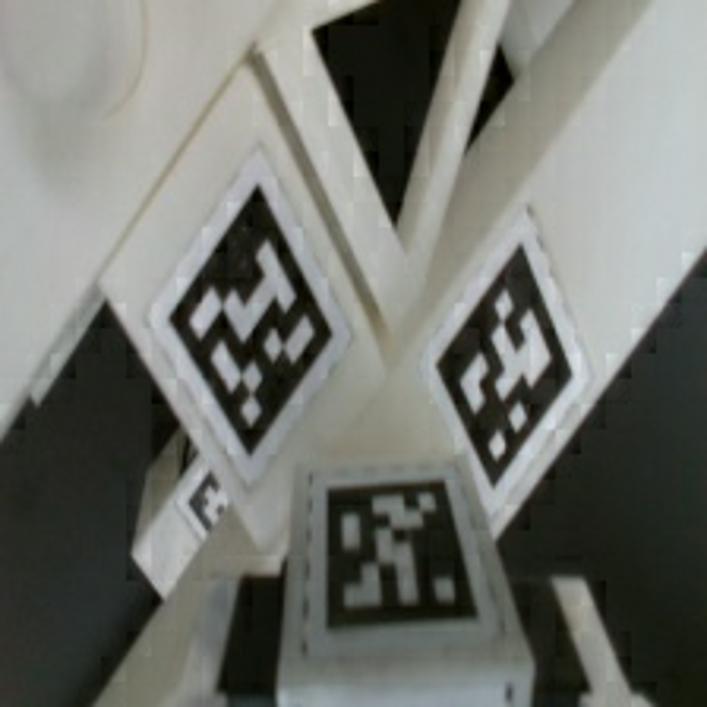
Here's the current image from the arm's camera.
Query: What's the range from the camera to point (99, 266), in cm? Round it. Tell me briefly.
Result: Point (99, 266) has a depth from the camera of 9 cm.
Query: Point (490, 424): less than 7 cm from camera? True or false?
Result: False.
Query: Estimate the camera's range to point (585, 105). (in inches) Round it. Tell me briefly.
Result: Seen from the camera, point (585, 105) lies at a depth of 4 in.
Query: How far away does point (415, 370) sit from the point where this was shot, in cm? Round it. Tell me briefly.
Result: Measured from the camera, point (415, 370) is 10 cm away.
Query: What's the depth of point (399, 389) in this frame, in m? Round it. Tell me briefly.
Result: From the viewpoint of this photo, point (399, 389) is 0.10 m away.
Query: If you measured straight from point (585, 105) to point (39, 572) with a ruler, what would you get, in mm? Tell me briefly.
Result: A straight line from point (585, 105) to point (39, 572) would be 215 mm long.
